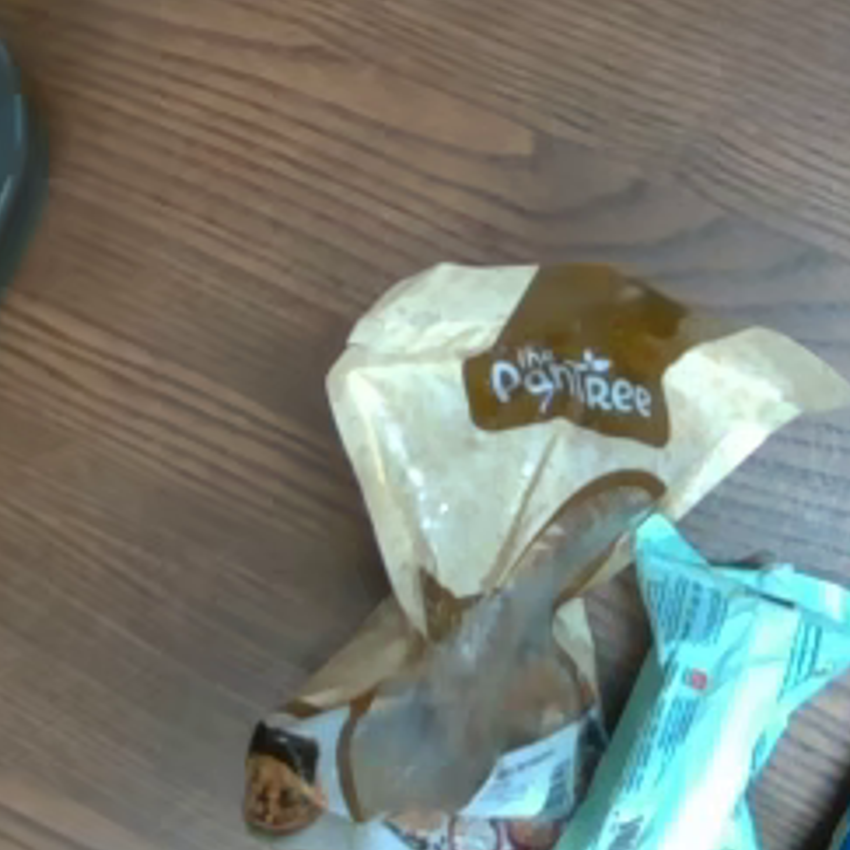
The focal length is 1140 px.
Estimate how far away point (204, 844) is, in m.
0.41
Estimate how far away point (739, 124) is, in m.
0.37
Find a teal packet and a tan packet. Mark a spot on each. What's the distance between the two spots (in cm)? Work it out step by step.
Teal packet: pixel (760, 627), depth ≈ 33.4 cm
Tan packet: pixel (550, 407), depth ≈ 31.2 cm
Gap in the image plane ≈ 9.0 cm
Depth gap = 33.4 − 31.2 = 2.2 cm
Straight-line distance = √(gap in the image plane² + depth gap²) = √(9.0² + 2.2²) = 9.3 cm
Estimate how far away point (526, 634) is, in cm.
32.5
